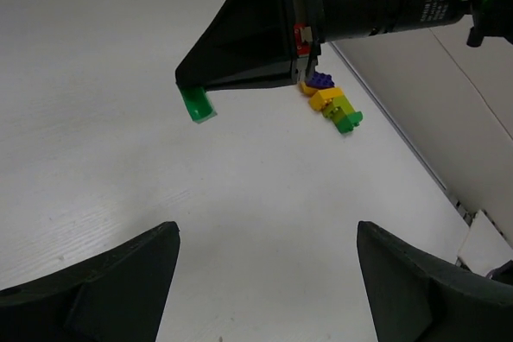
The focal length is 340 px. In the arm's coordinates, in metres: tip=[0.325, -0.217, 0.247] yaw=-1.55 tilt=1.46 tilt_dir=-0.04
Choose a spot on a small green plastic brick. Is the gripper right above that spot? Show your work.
Small green plastic brick: at (200, 108)
Going straight down, the gripper lands at: (149, 320)
Error right in the picture ≈ -0.025 m, ignoring height (the point only appears right of the landing spot because of the viewpoint)
Error up in the picture ≈ 0.106 m
Picture right, in the arm's axes = (cos(yaw), sin(yaw)) = (cos(-1.55), sin(-1.55)) = (0.021, -1.000)
Picture up, in the arm's axes = (-sin(yaw), cos(yaw)) = (1.000, 0.021)
Move = error right × picture right + error up × picture up = -0.025 × (0.021, -1.000) + 0.106 × (1.000, 0.021) = (0.105, 0.027) m
Goal = tip + move = (0.325, -0.217) + (0.105, 0.027) = (0.430, -0.190) m
Length of the move = √(0.105² + 0.027²) = 0.108 m
Lined up (within 0.02 m)? 0.108 ≥ 0.02, so no
